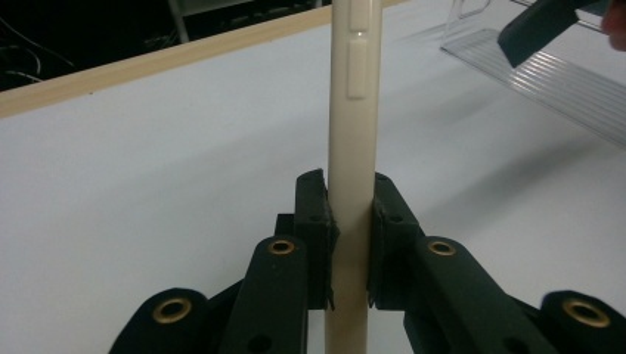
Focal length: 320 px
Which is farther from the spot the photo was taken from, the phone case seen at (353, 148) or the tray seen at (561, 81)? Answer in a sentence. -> Out of the phone case seen at (353, 148) and the tray seen at (561, 81), the one further from the camera is the tray.
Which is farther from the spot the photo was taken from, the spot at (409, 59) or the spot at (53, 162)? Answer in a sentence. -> Out of the spot at (409, 59) and the spot at (53, 162), the one further from the camera is the spot at (409, 59).
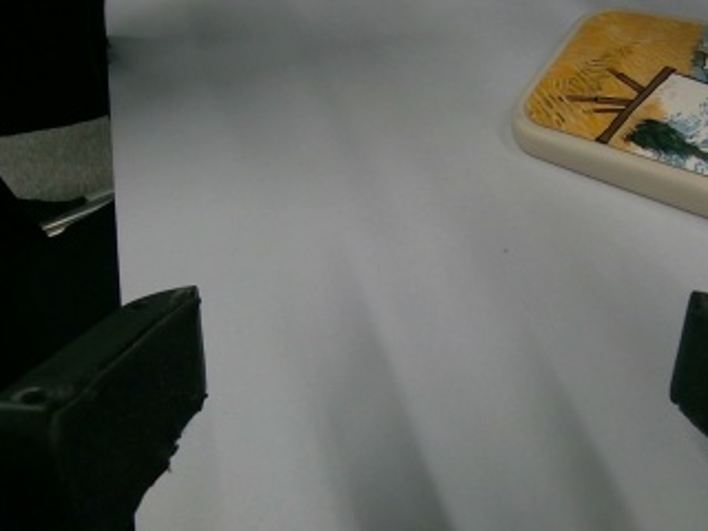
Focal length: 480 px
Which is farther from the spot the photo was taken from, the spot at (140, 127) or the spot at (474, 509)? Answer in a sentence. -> Out of the spot at (140, 127) and the spot at (474, 509), the one further from the camera is the spot at (140, 127).
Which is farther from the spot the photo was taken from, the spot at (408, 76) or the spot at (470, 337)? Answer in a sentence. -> Out of the spot at (408, 76) and the spot at (470, 337), the one further from the camera is the spot at (408, 76).
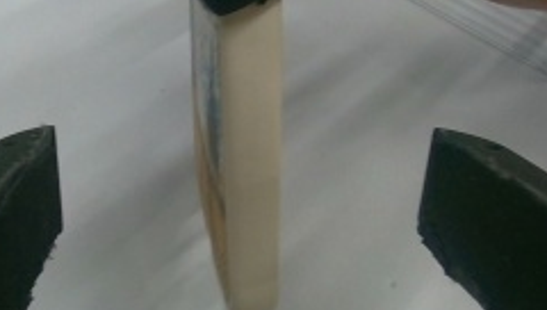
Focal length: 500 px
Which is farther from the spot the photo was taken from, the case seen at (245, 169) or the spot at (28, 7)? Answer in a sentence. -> Out of the case seen at (245, 169) and the spot at (28, 7), the one further from the camera is the spot at (28, 7).
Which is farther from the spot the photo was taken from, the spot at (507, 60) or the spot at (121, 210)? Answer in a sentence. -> Out of the spot at (507, 60) and the spot at (121, 210), the one further from the camera is the spot at (507, 60).
